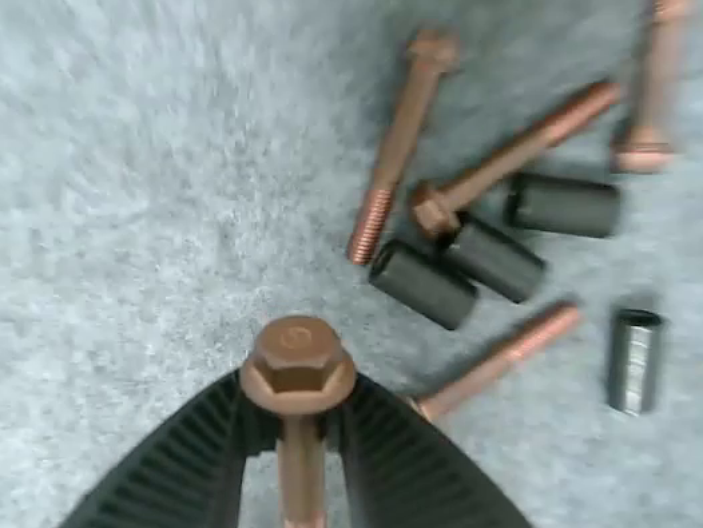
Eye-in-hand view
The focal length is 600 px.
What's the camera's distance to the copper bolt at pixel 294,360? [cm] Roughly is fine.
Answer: 11 centimetres.
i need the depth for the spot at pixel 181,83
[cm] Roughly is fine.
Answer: 19 centimetres.
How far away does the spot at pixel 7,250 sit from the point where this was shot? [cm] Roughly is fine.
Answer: 20 centimetres.
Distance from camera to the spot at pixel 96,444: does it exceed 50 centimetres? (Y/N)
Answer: N.
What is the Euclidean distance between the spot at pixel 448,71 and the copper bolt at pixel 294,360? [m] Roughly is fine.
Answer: 0.12 metres.
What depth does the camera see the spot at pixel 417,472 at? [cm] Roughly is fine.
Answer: 9 centimetres.
